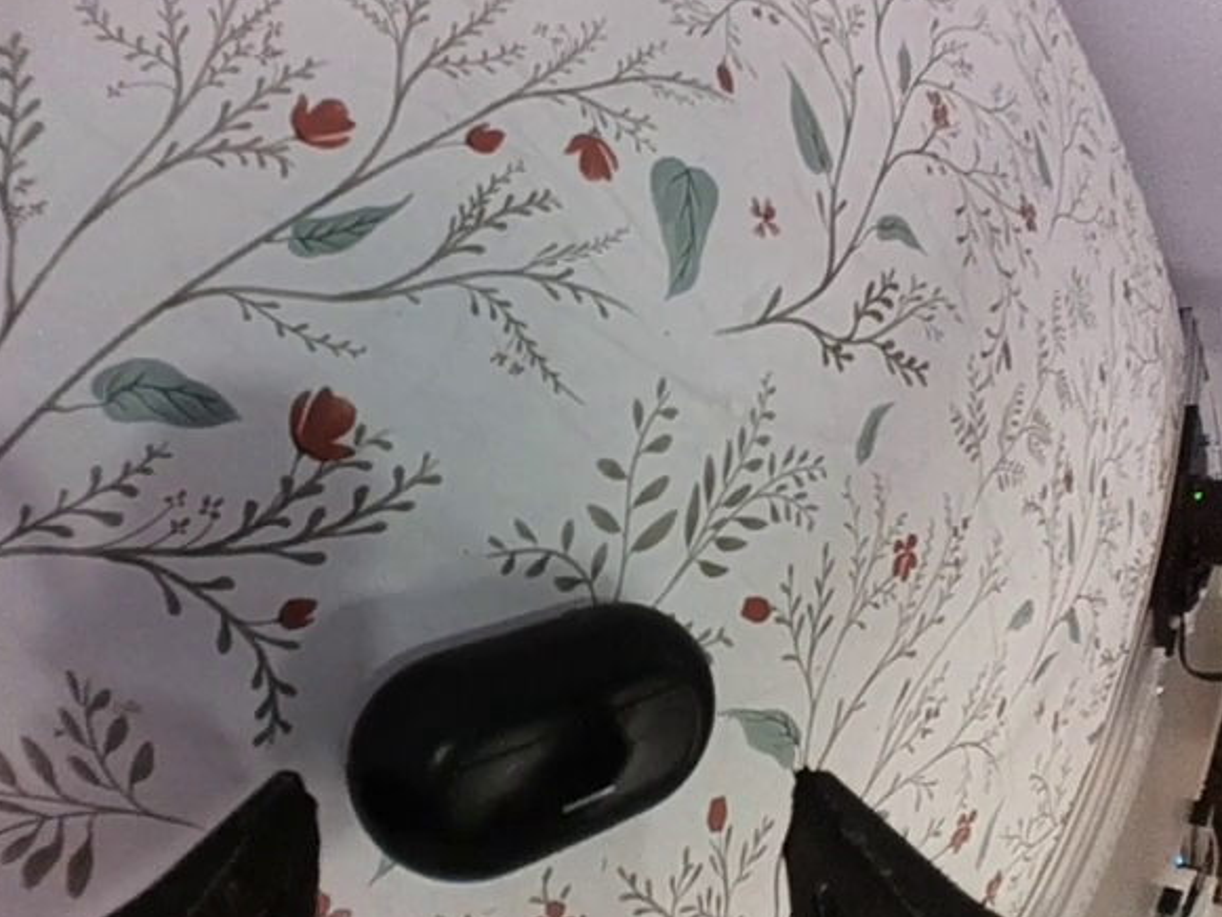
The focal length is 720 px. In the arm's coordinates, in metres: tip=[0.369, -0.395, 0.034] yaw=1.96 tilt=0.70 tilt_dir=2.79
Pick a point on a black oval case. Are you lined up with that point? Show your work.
Black oval case: pixel (512, 743)
Going straight down, the gripper lands at: (527, 793)
Offset right in the image ≈ -0.002 m
Offset up in the image ≈ 0.008 m
Image right, in the arm's axes = (cos(yaw), sin(yaw)) = (cos(1.96), sin(1.96)) = (-0.379, 0.925)
Image up, in the arm's axes = (-sin(yaw), cos(yaw)) = (-0.925, -0.379)
Move = offset right × image right + offset up × image up = -0.002 × (-0.379, 0.925) + 0.008 × (-0.925, -0.379) = (-0.007, -0.005) m
New position = tip + move = (0.369, -0.395) + (-0.007, -0.005) = (0.362, -0.400) m
Distance to move = √((-0.007)² + (-0.005)²) = 0.009 m
Lined up (within 0.02 m)? 0.009 < 0.02, so yes
